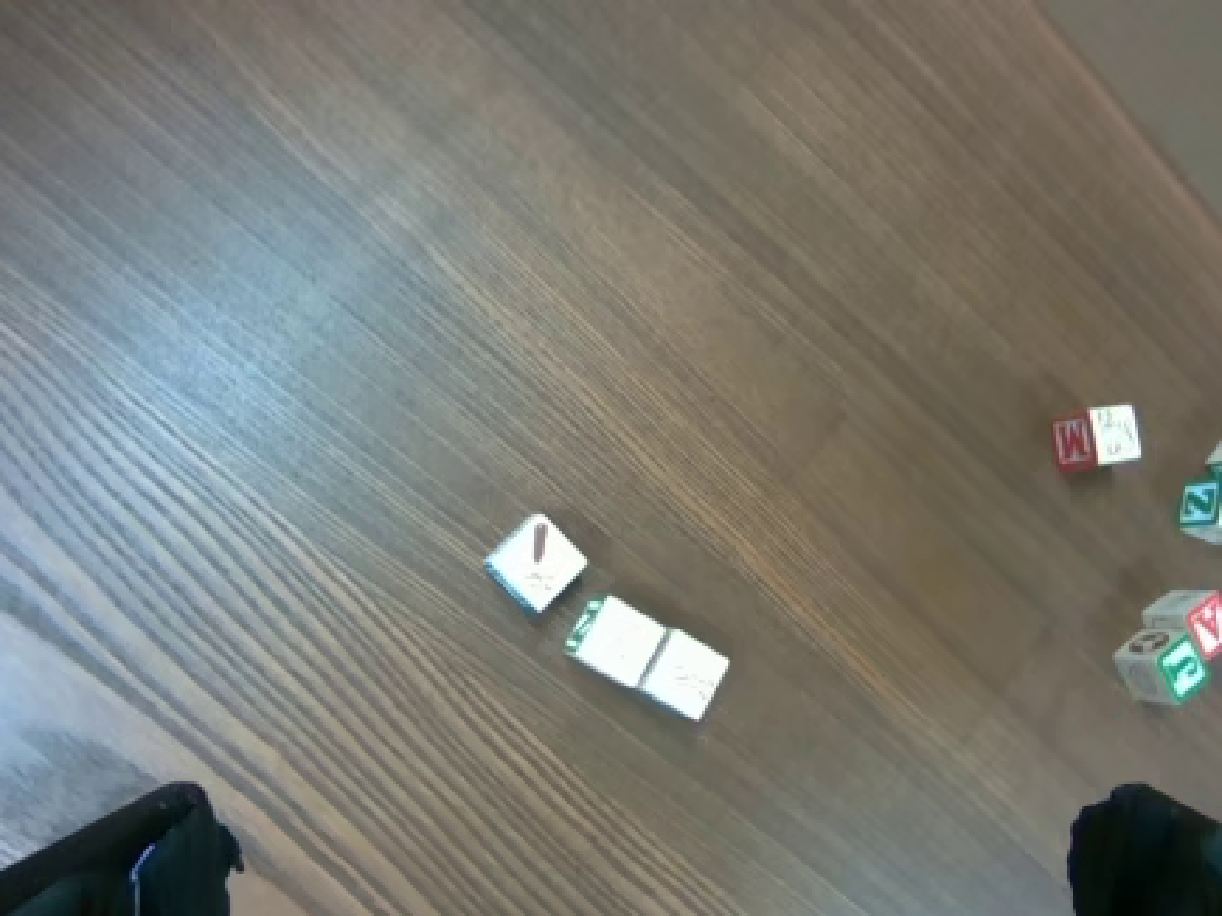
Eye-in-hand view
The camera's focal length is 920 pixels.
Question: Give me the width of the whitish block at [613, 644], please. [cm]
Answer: 3.5 centimeters

